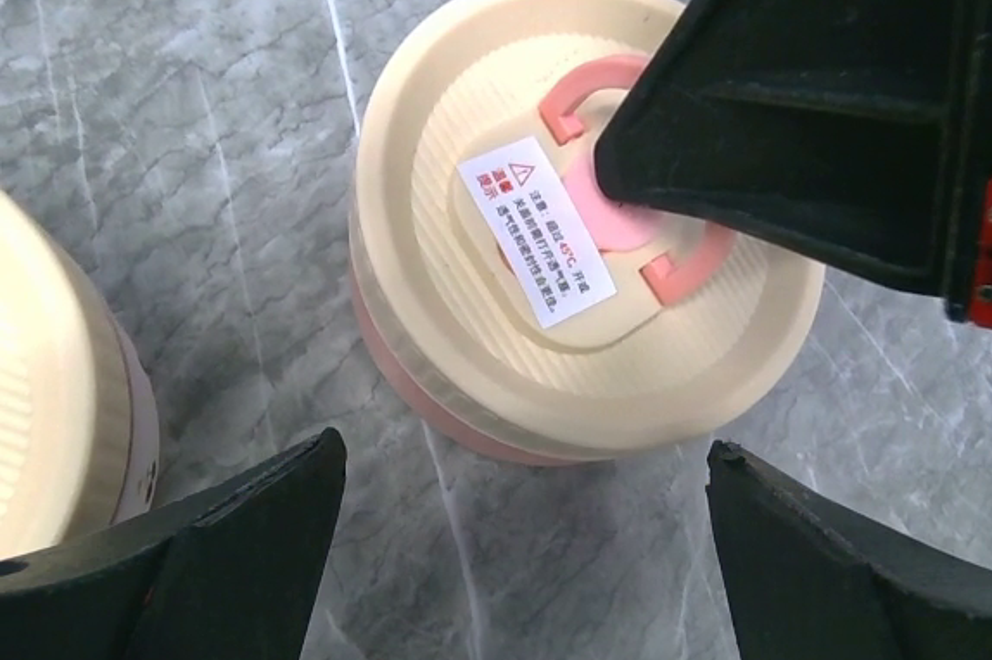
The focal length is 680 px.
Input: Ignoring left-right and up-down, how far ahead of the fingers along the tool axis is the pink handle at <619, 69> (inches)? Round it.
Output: 3 inches
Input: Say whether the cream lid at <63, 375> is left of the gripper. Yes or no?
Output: yes
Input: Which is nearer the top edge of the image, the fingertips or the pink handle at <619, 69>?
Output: the pink handle at <619, 69>
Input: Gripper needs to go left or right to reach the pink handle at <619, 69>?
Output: right
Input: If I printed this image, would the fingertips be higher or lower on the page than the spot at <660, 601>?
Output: higher
